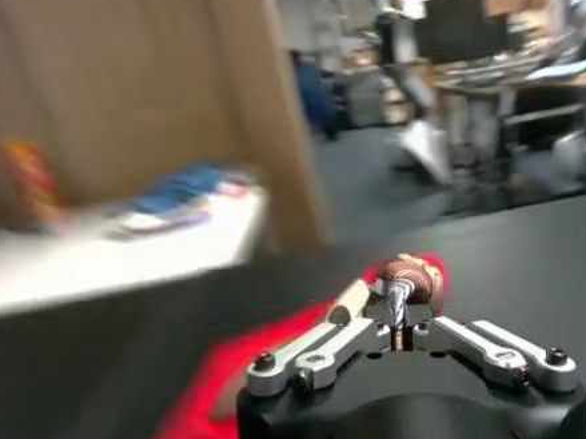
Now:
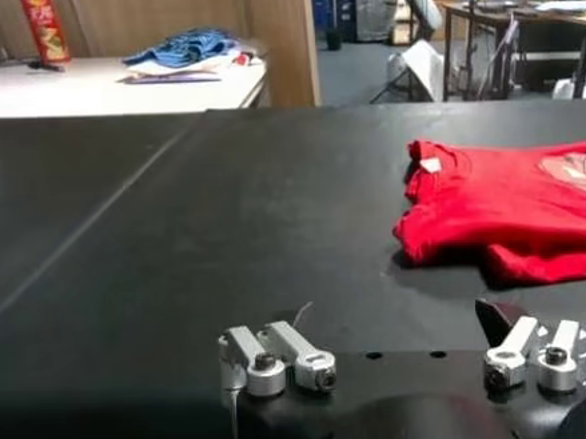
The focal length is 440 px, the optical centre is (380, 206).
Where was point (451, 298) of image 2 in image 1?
out of view
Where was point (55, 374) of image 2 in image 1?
out of view
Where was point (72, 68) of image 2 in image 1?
[63, 226]
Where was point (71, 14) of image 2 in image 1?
[64, 166]
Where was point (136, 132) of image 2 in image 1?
[117, 320]
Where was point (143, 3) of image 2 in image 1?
[135, 144]
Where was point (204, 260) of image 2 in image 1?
out of view
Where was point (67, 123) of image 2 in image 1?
[40, 315]
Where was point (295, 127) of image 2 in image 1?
[300, 286]
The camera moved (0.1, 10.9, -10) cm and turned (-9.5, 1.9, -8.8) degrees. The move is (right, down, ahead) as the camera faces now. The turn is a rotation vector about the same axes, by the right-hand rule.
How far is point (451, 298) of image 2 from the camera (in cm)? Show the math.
Same point in image 1: out of view, so can't triangulate
Depth by eye ≈ 31.9 cm
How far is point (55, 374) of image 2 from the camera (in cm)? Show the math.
Same point in image 1: out of view, so can't triangulate
Depth by eye ≈ 26.0 cm
